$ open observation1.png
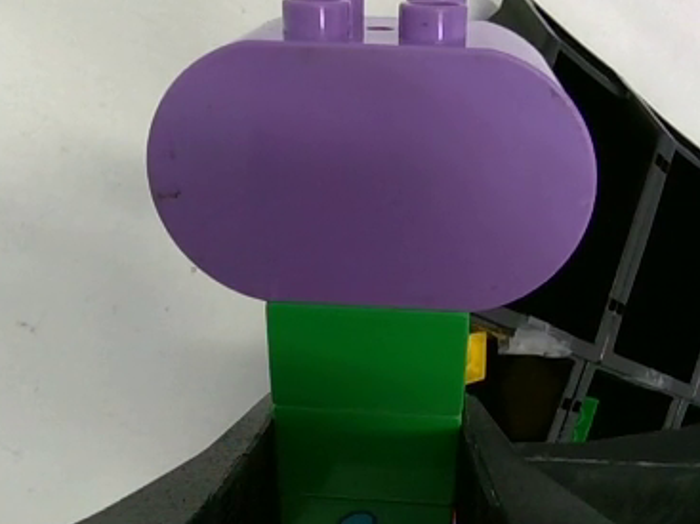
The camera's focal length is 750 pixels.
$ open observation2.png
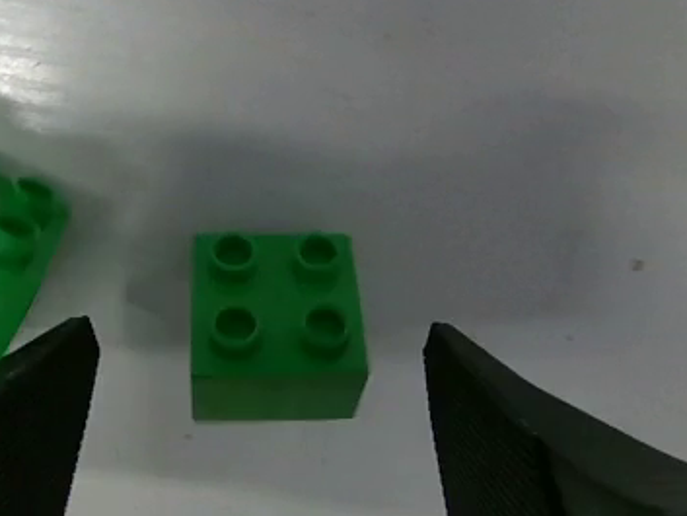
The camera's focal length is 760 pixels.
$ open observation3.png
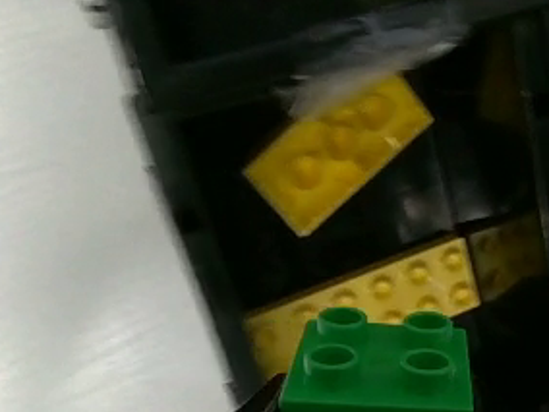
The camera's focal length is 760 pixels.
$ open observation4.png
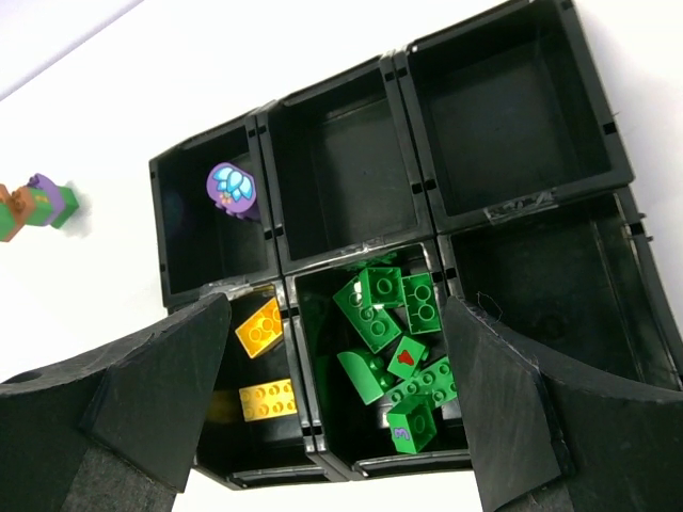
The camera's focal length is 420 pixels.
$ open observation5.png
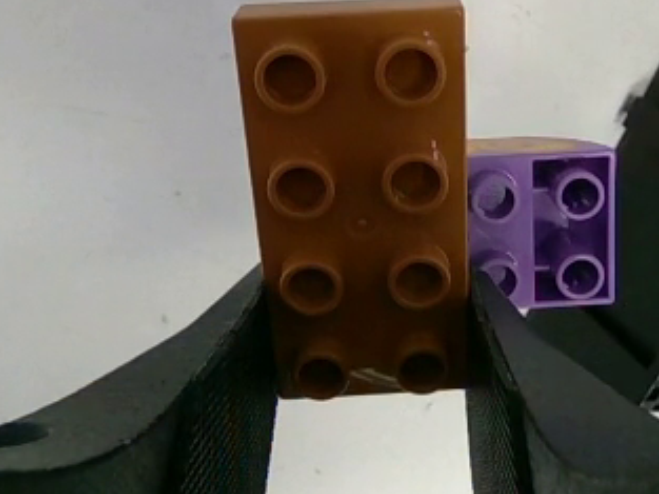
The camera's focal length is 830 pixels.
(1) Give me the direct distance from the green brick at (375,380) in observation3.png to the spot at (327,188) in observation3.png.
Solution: 14.9 centimeters
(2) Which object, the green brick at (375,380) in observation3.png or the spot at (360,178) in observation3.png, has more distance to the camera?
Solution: The spot at (360,178) in observation3.png
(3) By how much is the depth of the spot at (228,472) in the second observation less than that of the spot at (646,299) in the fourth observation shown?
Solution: 5.7 centimeters
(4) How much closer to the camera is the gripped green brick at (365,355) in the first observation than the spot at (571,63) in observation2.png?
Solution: 2.8 centimeters
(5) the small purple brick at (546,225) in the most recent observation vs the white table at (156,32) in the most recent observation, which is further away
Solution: The white table
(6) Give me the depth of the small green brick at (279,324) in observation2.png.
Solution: 13.7 centimeters
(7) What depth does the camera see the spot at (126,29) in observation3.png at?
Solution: 19.6 centimeters
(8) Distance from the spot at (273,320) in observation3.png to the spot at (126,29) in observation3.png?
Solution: 13.0 centimeters
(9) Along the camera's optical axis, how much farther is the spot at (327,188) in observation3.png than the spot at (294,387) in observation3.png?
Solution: 14.6 centimeters
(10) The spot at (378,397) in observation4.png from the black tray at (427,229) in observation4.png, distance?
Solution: 14.6 centimeters
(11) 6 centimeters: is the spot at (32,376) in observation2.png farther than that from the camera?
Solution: Yes
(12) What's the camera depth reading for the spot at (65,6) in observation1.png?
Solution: 31.1 centimeters
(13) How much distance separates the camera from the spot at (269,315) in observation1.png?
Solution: 11.8 centimeters
